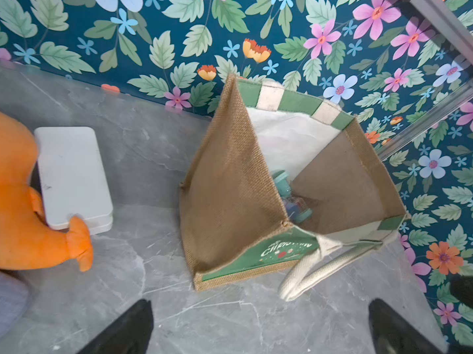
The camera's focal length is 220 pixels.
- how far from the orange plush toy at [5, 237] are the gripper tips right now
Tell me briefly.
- Roughly 30.1cm.
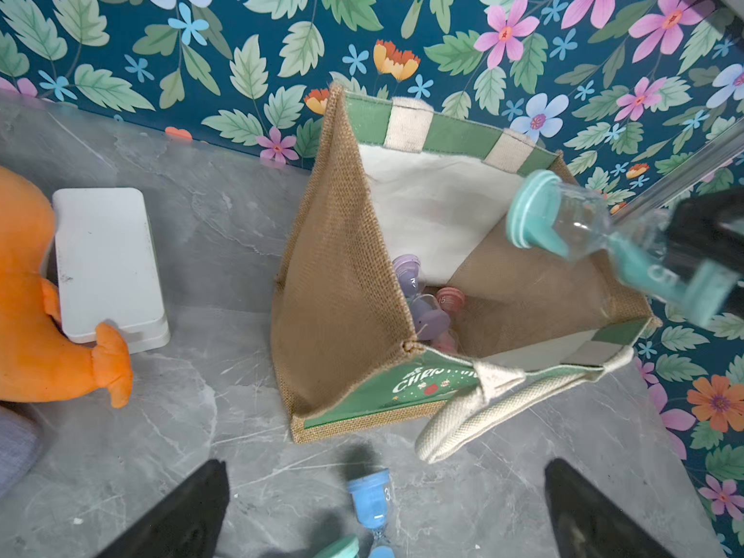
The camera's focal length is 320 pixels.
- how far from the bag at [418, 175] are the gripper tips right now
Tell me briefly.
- Roughly 26.0cm.
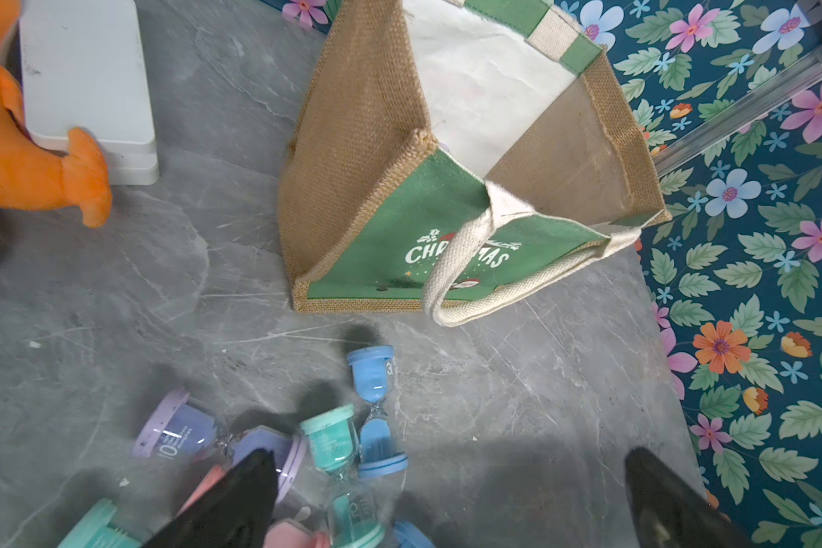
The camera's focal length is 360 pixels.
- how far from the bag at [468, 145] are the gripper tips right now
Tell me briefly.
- Roughly 39.4cm.
